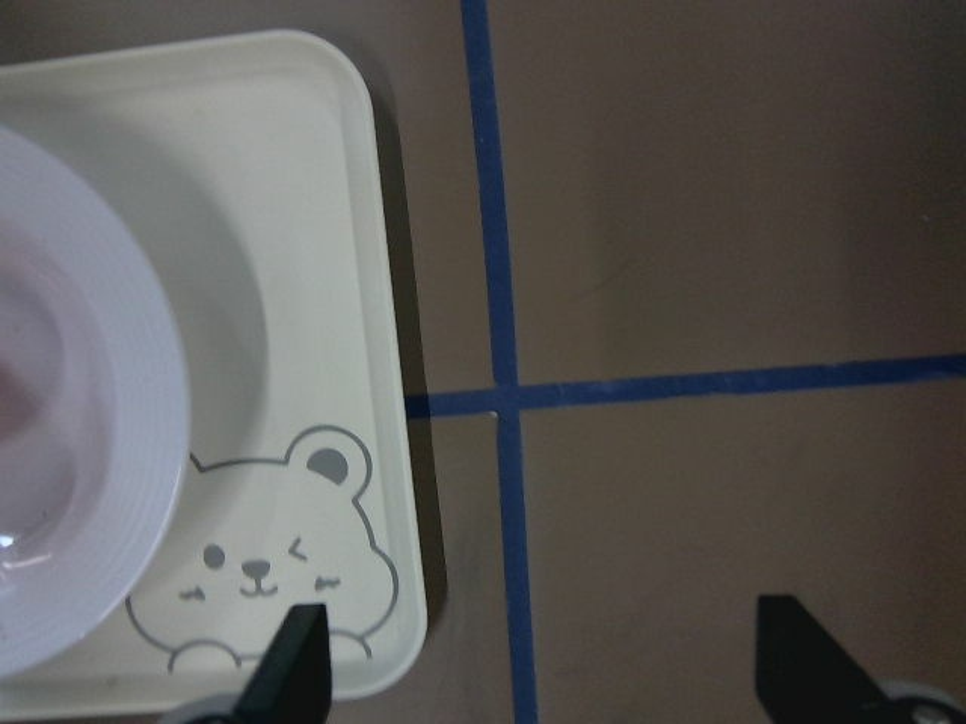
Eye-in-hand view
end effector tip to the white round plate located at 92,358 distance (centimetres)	22.8
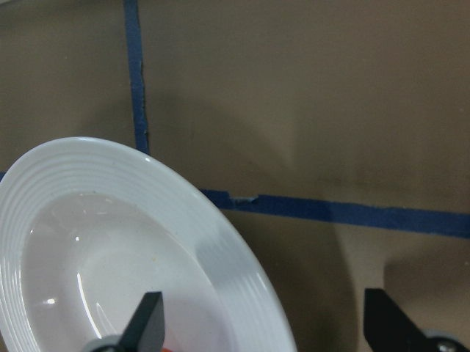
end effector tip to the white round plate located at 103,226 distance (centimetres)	10.2
